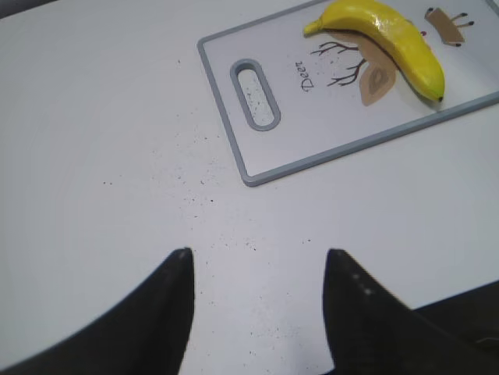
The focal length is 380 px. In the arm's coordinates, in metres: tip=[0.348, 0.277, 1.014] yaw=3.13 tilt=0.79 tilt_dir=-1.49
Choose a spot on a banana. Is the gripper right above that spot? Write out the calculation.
Banana: at (369, 17)
Where the gripper would land: (279, 328)
Offset right in the picture ≈ 0.113 m
Offset up in the picture ≈ 0.337 m
Picture right, in the arm's axes = (cos(yaw), sin(yaw)) = (cos(3.13), sin(3.13)) = (-1.000, 0.012)
Picture up, in the arm's axes = (-sin(yaw), cos(yaw)) = (-0.012, -1.000)
Move = offset right * picture right + offset up * picture up = 0.113 * (-1.000, 0.012) + 0.337 * (-0.012, -1.000) = (-0.117, -0.336) m
Target = tip + move = (0.348, 0.277) + (-0.117, -0.336) = (0.231, -0.059) m
Distance to move = sqrt((-0.117)^2 + (-0.336)^2) = 0.356 m
Lined up (within 0.02 m)? 0.356 >= 0.02, so no
